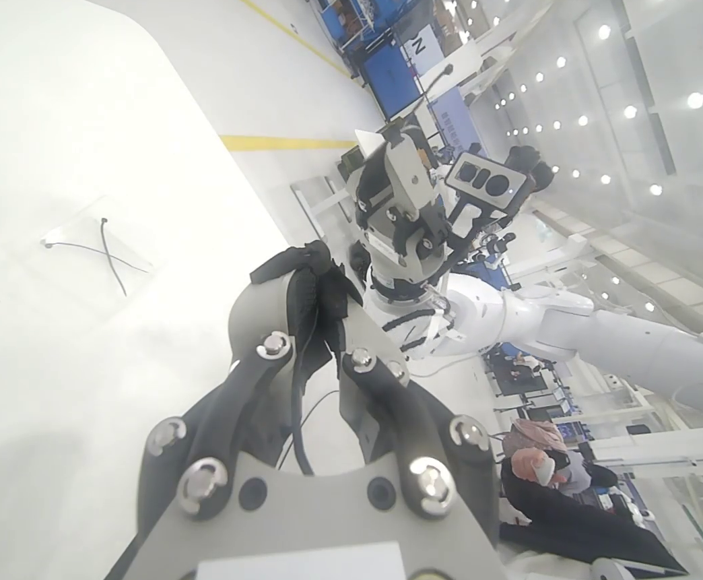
In terms of distance to the camera, which is greater: the spot at (431, 2) or the spot at (168, 256)?
the spot at (431, 2)
need distance the spot at (339, 144) to the spot at (148, 487)
13.2 feet
Check whether the distance from the camera to the spot at (395, 27) exceeds 40 feet. True or false?
false
Give me the direct distance from the spot at (209, 256) to the spot at (395, 27).
21.3 feet
